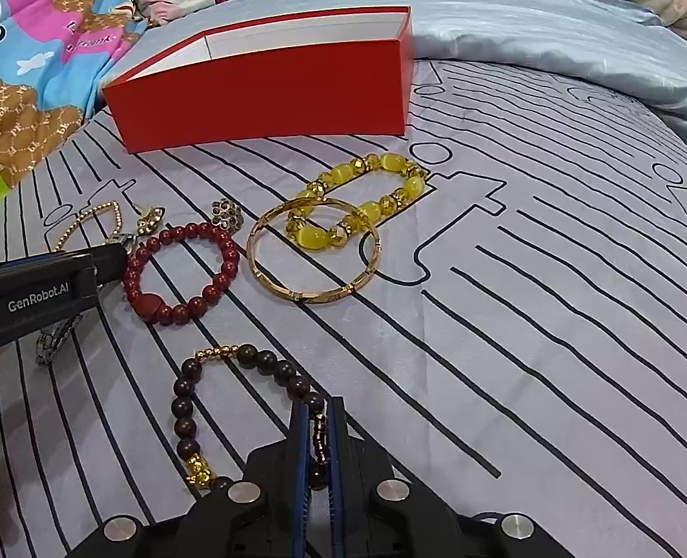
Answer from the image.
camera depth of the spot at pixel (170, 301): 16.8 centimetres
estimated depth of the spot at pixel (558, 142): 23.4 centimetres
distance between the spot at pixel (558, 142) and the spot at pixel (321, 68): 16.2 centimetres
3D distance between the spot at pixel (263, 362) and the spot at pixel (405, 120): 18.3 centimetres
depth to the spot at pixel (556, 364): 12.7 centimetres
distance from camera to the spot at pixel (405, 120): 24.4 centimetres
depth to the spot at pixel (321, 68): 22.1 centimetres
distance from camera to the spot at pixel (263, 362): 13.9 centimetres
